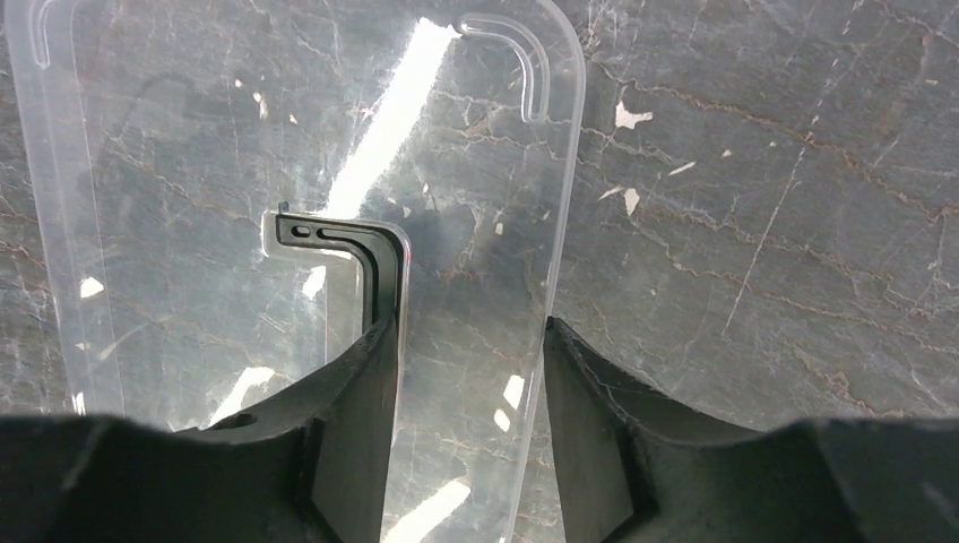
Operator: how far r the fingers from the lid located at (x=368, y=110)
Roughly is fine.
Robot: 3 in.
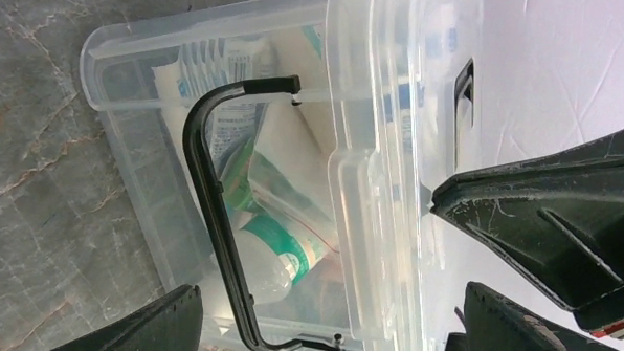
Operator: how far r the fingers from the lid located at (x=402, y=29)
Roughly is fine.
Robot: 3 in.
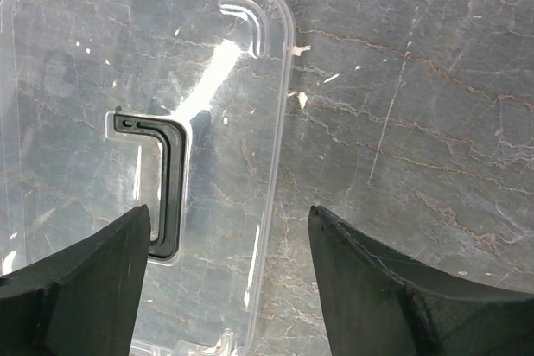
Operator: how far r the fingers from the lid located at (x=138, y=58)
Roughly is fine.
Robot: 4 in.
